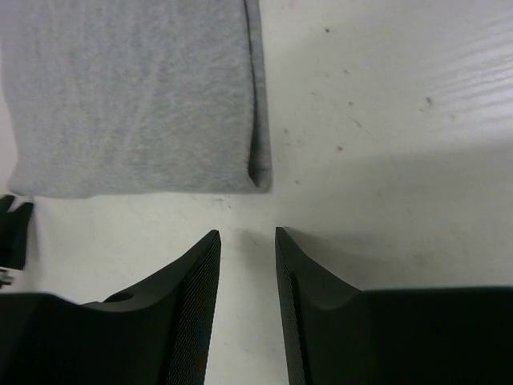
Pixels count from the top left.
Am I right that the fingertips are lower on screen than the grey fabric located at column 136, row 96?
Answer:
Yes
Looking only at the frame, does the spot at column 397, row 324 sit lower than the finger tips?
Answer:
Yes
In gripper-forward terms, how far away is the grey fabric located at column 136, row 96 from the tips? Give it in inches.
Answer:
~4.2 in
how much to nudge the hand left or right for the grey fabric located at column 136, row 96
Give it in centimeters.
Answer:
Left by 7.6 cm
